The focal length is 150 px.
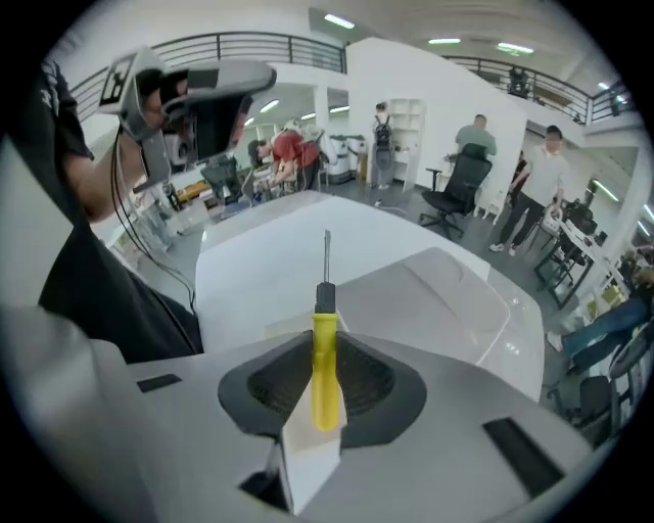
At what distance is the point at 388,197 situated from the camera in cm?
262.6

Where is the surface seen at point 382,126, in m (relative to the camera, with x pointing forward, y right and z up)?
(2.147, 0.979, 2.350)

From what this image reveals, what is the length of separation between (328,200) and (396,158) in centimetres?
292.9

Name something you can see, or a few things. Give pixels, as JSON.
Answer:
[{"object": "open grey box", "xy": [454, 295]}, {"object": "yellow-handled screwdriver", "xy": [324, 374]}]

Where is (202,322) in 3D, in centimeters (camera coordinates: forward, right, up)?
(32.2, -32.5, -16.6)

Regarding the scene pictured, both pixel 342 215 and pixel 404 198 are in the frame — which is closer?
pixel 342 215

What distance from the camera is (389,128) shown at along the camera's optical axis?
2.12m

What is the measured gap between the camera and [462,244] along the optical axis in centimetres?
154.3

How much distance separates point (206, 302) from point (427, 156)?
371.9 centimetres

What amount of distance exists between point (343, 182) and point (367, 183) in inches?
21.55

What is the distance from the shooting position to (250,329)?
12.26 inches

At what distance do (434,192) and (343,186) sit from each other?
205.0 cm

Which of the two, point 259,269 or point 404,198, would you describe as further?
point 404,198

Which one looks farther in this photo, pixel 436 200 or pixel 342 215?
pixel 436 200

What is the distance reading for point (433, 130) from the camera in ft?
6.62

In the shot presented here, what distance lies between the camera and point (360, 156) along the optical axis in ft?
10.39

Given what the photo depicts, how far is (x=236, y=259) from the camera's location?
491 millimetres

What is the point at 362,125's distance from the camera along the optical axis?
2.90 m
